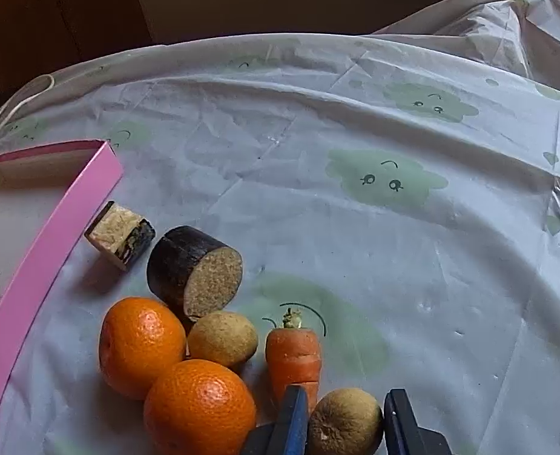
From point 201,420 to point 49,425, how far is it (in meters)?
0.104

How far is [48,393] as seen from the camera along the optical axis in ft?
0.490

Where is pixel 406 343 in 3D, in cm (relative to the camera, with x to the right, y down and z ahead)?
(5.0, 4.5, 13.6)

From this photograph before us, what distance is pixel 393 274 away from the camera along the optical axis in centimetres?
15.8

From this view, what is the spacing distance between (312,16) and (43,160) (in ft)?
3.598

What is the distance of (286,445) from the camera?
0.082 metres

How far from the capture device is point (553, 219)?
0.160 metres

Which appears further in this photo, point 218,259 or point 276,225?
point 276,225

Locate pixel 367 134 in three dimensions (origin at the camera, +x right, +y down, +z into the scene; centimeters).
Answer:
(5.3, -6.0, 22.6)

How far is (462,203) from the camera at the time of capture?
17.7cm

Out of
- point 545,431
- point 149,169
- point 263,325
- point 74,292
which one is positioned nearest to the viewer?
point 545,431

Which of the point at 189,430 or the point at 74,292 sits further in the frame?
the point at 74,292

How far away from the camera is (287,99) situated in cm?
26.8

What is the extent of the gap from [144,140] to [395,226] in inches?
8.12

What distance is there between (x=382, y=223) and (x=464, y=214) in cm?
4.3

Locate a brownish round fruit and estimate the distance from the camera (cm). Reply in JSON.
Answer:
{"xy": [344, 427], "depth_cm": 10.0}

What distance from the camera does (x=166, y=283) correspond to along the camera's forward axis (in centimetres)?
14.5

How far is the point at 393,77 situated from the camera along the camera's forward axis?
0.269 metres
